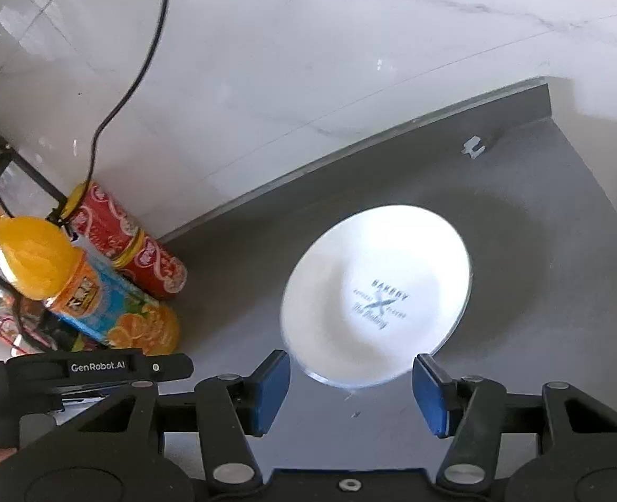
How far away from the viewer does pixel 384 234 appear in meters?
0.373

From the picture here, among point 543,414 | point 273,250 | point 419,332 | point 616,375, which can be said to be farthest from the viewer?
point 273,250

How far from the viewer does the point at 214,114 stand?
16.00 inches

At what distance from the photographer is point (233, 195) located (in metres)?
0.497

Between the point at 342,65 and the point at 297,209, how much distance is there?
7.57 inches

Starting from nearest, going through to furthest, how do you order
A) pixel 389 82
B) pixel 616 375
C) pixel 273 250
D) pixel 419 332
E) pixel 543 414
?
pixel 543 414 → pixel 616 375 → pixel 419 332 → pixel 389 82 → pixel 273 250

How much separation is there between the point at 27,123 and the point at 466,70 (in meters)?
0.529

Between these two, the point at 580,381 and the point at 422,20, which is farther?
the point at 422,20

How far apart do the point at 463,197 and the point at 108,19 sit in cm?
41.1

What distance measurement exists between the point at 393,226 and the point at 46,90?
431 mm

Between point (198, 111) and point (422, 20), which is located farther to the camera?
point (198, 111)

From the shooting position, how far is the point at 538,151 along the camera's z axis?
0.353 meters

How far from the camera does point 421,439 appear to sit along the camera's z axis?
0.865 feet

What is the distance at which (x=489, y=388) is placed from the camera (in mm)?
85

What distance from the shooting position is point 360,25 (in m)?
0.328

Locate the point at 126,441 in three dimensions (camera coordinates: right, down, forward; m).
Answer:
(-0.036, 0.036, 0.063)

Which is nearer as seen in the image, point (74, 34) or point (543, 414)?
point (543, 414)

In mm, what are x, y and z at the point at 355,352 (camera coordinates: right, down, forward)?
(39, 87, 329)

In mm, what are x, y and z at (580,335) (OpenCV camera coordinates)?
(204, 63, 239)

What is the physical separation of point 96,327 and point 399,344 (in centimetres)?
33.0

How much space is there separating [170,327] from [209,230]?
0.462 feet

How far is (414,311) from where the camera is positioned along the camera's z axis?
32.4 cm

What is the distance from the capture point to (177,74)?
367 mm
